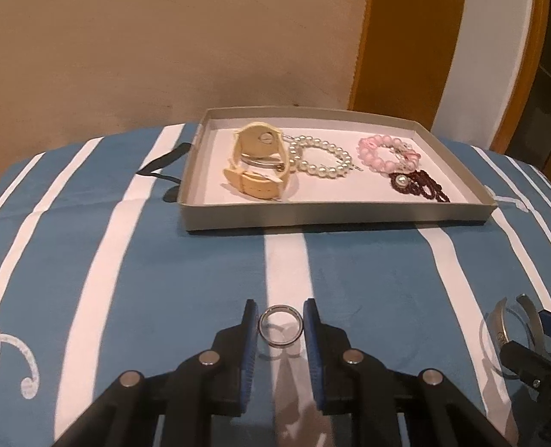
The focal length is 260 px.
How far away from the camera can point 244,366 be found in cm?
7.6

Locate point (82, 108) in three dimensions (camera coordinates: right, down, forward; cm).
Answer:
(-31.9, -19.9, 31.7)

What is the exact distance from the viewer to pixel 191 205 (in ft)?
0.549

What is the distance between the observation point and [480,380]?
0.355ft

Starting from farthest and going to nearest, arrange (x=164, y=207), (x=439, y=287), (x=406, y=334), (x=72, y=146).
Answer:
(x=72, y=146), (x=164, y=207), (x=439, y=287), (x=406, y=334)

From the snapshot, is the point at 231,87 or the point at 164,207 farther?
the point at 231,87

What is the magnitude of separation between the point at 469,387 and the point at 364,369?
0.118 meters

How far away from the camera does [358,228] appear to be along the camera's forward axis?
200 millimetres

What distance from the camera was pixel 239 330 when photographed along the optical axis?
0.307ft

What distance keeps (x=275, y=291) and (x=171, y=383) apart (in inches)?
3.94

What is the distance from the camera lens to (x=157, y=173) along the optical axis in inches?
9.63

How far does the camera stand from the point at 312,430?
0.323ft

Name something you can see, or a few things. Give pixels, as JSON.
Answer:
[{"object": "small silver ring", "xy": [281, 331]}]

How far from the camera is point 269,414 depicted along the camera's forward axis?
0.342 feet

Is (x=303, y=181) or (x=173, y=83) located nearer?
(x=303, y=181)

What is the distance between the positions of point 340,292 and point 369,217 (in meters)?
0.067

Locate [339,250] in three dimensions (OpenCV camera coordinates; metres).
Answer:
(0.046, 0.019, 0.184)

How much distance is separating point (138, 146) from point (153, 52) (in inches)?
5.85
